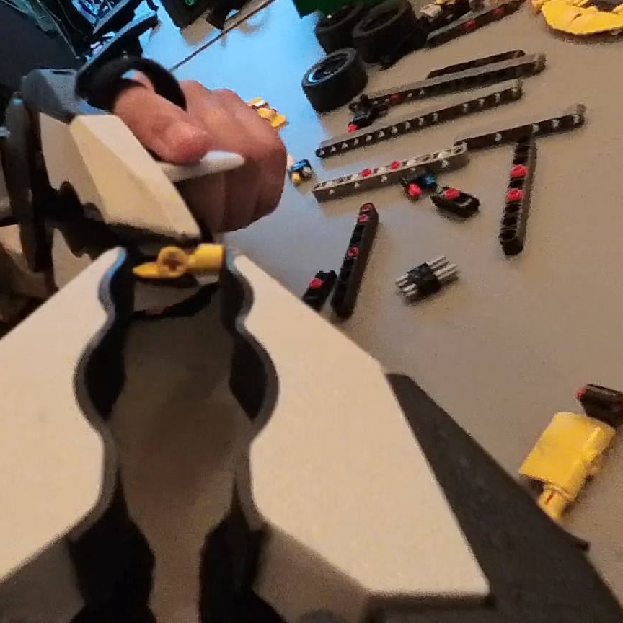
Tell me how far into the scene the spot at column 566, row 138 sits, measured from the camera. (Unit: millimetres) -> The camera is 295 millimetres from the spot at column 566, row 138.
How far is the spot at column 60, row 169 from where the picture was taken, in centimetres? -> The spot at column 60, row 169 sits about 18.2 centimetres away.
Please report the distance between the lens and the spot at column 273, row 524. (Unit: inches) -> The camera is 2.8 inches from the spot at column 273, row 524.
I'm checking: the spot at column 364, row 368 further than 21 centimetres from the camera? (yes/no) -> no
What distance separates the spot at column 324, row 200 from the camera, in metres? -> Maybe 0.353 metres.
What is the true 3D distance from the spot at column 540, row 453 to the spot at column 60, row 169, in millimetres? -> Around 174 millimetres.
